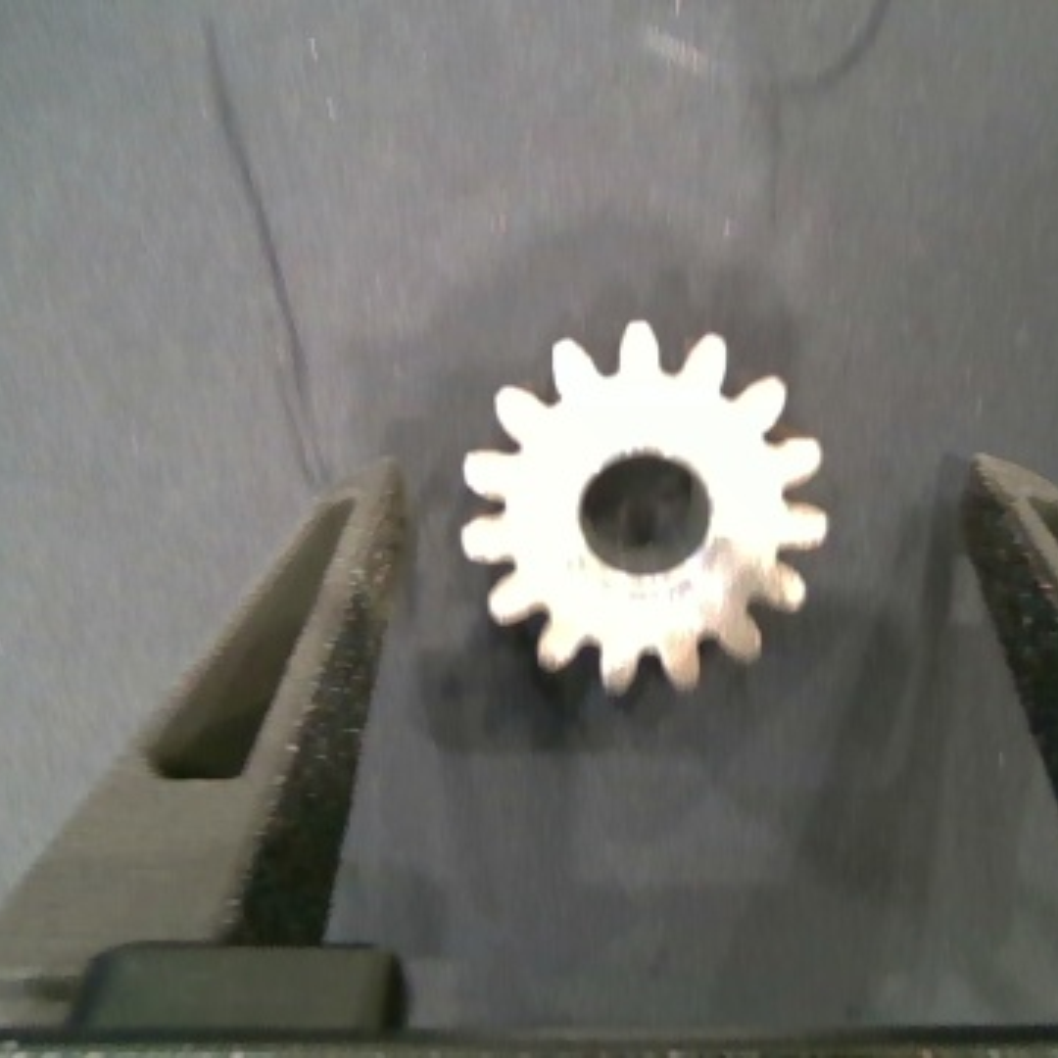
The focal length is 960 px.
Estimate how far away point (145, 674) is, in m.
0.138
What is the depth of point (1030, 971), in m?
0.145
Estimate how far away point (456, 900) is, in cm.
14.4
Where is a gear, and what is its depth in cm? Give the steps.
Location: (645, 527)
Edges: (634, 324), (648, 650)
Span in pixels = sqrt((648 - 634)^2 + (650 - 324)^2) = 326 px
Physical span: about 3.7 cm
Depth = focal length * physical span / span in pixels = 960 * 3.7 / 326 = 10.9 cm
